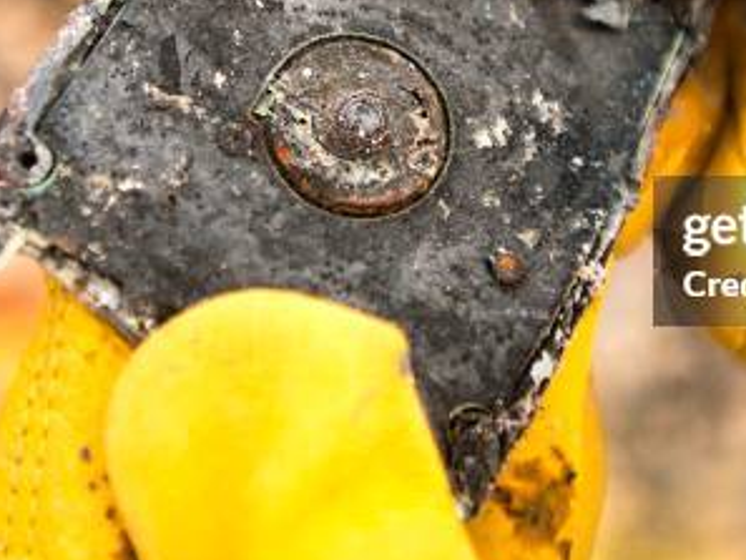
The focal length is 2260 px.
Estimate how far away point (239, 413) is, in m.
0.283
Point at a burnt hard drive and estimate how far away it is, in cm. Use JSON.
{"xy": [352, 64], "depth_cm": 31.1}
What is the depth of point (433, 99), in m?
0.313
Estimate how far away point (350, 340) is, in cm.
28.6
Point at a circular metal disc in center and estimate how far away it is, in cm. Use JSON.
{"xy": [355, 126], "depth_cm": 30.7}
